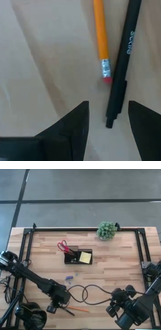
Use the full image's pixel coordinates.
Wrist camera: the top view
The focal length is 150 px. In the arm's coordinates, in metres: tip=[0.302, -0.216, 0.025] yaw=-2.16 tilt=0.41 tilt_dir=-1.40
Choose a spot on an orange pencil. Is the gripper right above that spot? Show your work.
Orange pencil: pixel (101, 36)
Going straight down, the gripper lands at: (102, 102)
Offset right in the picture: about -0.003 m
Offset up in the picture: about 0.053 m
Picture right, in the arm's axes = (cos(yaw), sin(yaw)) = (cos(-2.16), sin(-2.16)) = (-0.556, -0.831)
Picture up, in the arm's axes = (-sin(yaw), cos(yaw)) = (0.831, -0.556)
Move = offset right * picture right + offset up * picture up = -0.003 * (-0.556, -0.831) + 0.053 * (0.831, -0.556) = (0.046, -0.027) m
Goal = tip + move = (0.302, -0.216) + (0.046, -0.027) = (0.348, -0.243) m
Length of the move = sqrt(0.046^2 + (-0.027)^2) = 0.053 m
Lined up (within 0.02 m)? 0.053 >= 0.02, so no
